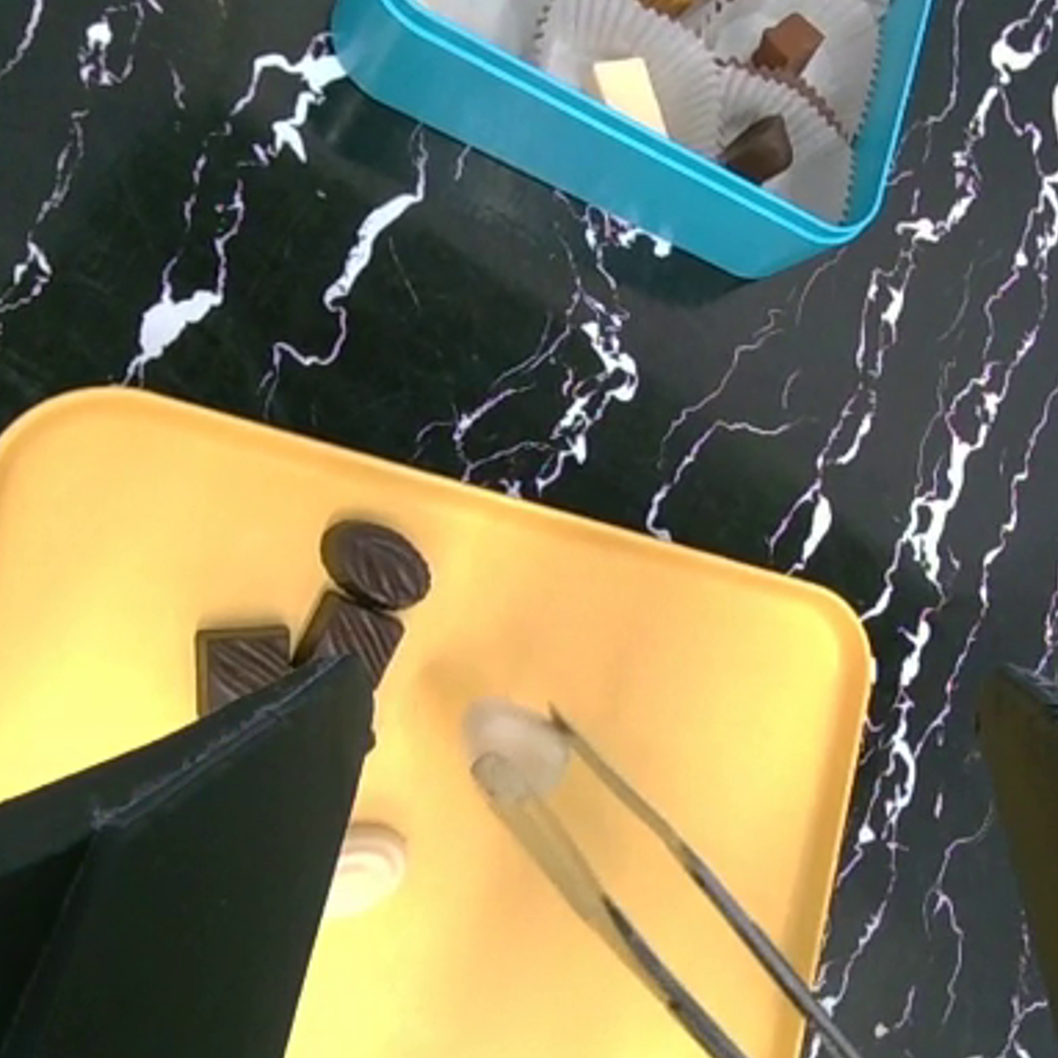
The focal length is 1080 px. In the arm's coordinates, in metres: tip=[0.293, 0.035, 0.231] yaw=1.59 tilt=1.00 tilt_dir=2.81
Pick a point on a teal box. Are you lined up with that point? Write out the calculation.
Teal box: at (421, 64)
Where the gripper would land if lowered straight down: (359, 640)
Error right in the picture ≈ 0.008 m
Error up in the picture ≈ 0.174 m
Picture right, in the arm's axes = (cos(yaw), sin(yaw)) = (cos(1.59), sin(1.59)) = (-0.019, 1.000)
Picture up, in the arm's axes = (-sin(yaw), cos(yaw)) = (-1.000, -0.019)
Move = error right × picture right + error up × picture up = 0.008 × (-0.019, 1.000) + 0.174 × (-1.000, -0.019) = (-0.174, 0.005) m
Goal = tip + move = (0.293, 0.035) + (-0.174, 0.005) = (0.119, 0.040) m
Length of the move = √((-0.174)² + 0.005²) = 0.174 m
Lined up (within 0.02 m)? 0.174 ≥ 0.02, so no
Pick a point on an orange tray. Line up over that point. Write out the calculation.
Orange tray: at (476, 1040)
Where the gripper would land if lowered straight down: (359, 640)
Error right in the picture ≈ 0.044 m
Error up in the picture ≈ -0.136 m
Picture right, in the arm's axes = (cos(yaw), sin(yaw)) = (cos(1.59), sin(1.59)) = (-0.019, 1.000)
Picture up, in the arm's axes = (-sin(yaw), cos(yaw)) = (-1.000, -0.019)
Move = error right × picture right + error up × picture up = 0.044 × (-0.019, 1.000) + (-0.136) × (-1.000, -0.019) = (0.135, 0.047) m
Goal = tip + move = (0.293, 0.035) + (0.135, 0.047) = (0.428, 0.082) m
Length of the move = √(0.135² + 0.047²) = 0.143 m
Lined up already (within 0.02 m)? 0.143 ≥ 0.02, so no
